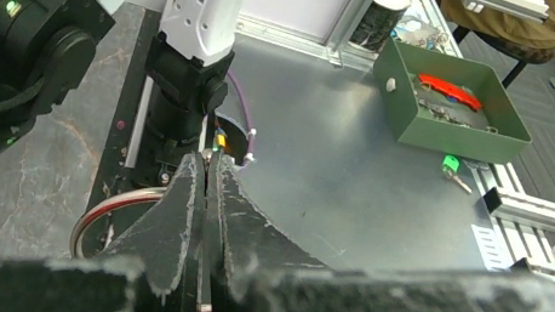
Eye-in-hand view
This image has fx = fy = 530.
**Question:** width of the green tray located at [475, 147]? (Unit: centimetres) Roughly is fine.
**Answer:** 23

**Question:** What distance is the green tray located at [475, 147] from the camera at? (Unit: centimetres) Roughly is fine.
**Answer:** 78

